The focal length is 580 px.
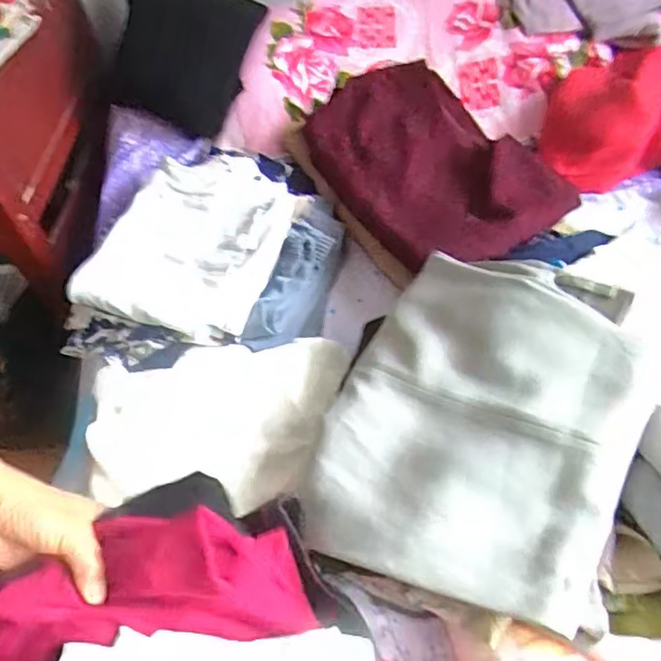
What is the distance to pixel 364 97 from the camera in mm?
839

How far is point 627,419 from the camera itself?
19.76 inches

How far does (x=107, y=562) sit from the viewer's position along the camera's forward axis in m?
0.437

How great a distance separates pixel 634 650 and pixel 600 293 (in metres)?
0.295

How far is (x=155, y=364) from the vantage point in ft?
2.236

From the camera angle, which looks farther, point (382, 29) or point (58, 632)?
point (382, 29)

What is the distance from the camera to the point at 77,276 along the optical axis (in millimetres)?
709

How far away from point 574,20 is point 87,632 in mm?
1145

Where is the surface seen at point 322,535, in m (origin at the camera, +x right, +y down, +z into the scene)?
(-0.007, 0.175, 0.497)

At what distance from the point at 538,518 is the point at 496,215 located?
1.273ft

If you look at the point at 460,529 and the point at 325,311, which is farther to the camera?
the point at 325,311

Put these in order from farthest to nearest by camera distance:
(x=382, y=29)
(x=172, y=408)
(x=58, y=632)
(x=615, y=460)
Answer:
1. (x=382, y=29)
2. (x=172, y=408)
3. (x=615, y=460)
4. (x=58, y=632)

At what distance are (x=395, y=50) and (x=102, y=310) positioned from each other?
657 millimetres

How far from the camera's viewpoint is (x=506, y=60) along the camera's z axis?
0.934 meters

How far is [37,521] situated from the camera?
1.387ft

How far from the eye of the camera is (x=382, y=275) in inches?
30.18

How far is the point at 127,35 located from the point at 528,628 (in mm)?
1087

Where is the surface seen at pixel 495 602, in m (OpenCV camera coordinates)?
(0.119, 0.196, 0.419)

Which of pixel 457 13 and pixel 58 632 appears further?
pixel 457 13

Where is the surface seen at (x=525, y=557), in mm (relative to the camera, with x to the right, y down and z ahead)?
(147, 170, 436)

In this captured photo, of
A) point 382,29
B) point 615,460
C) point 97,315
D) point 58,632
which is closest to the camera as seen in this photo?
point 58,632

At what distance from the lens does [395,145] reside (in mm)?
795

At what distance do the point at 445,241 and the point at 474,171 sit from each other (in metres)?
0.133
